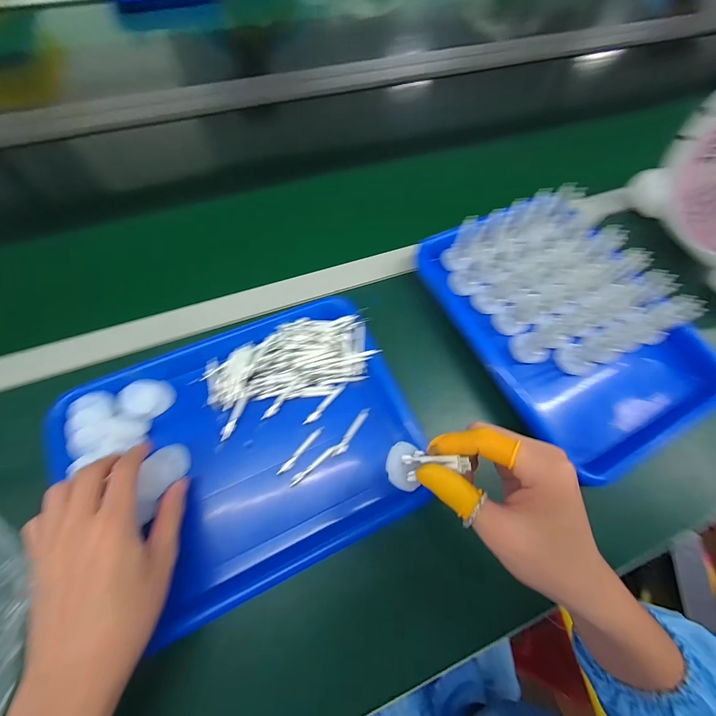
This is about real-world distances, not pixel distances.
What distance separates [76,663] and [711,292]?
76.9 cm

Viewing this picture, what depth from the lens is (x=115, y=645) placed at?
0.684 ft

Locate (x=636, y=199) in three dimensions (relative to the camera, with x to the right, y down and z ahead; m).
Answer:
(0.423, -0.241, 0.483)

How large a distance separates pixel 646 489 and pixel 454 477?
358 mm

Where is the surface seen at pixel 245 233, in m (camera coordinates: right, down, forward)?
(-0.256, -0.284, 0.728)

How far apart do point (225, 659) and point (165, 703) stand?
1.95 inches

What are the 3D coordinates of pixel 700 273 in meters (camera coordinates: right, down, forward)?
(0.483, -0.119, 0.449)

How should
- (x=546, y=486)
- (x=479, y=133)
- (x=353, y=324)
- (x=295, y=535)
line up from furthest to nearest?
(x=479, y=133), (x=353, y=324), (x=295, y=535), (x=546, y=486)

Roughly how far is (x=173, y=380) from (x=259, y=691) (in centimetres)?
31.4

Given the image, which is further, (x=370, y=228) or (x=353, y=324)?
(x=370, y=228)

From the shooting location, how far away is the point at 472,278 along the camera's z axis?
1.307 ft

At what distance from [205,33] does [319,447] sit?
4.466 ft

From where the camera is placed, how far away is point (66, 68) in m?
0.918

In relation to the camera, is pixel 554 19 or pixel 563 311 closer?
pixel 563 311

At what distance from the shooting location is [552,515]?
189mm

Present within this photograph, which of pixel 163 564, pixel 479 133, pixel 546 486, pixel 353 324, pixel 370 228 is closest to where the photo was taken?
pixel 546 486

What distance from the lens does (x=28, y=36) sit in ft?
2.785

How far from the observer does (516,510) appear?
202mm

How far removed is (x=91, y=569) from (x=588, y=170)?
858mm

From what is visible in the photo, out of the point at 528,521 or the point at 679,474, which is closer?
the point at 528,521

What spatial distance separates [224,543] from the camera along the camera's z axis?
289 millimetres

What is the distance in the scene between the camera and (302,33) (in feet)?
3.616

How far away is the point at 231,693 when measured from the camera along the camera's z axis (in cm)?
29.2
